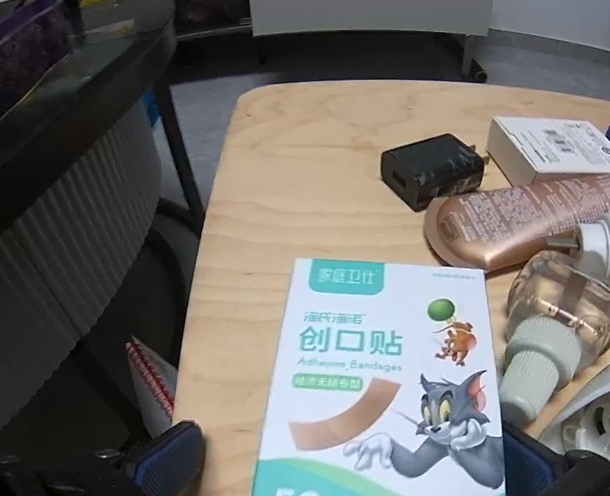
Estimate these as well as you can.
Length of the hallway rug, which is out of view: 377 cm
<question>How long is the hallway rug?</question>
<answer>The hallway rug is 377 cm long.</answer>
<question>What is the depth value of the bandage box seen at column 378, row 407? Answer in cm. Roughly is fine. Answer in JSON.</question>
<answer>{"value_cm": 12}</answer>
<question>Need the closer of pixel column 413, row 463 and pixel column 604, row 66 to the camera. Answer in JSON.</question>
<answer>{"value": "pixel column 413, row 463"}</answer>
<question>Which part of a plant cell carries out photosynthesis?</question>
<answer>The chloroplast</answer>
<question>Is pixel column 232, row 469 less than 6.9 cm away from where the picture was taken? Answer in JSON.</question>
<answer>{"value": false}</answer>
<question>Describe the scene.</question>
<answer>A light wooden table holds a white and teal box of adhesive bandages, a black power adapter, a bronze-coloured tube, a small white box and a clear bottle with a pale cap. A dark table or stand is on the left, and a grey floor is visible behind.</answer>
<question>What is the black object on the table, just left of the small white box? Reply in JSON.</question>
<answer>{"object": "power adapter"}</answer>
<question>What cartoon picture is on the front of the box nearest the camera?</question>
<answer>It shows a grey cartoon cat resting its chin on a hand, with a small brown mouse and a green balloon above.</answer>
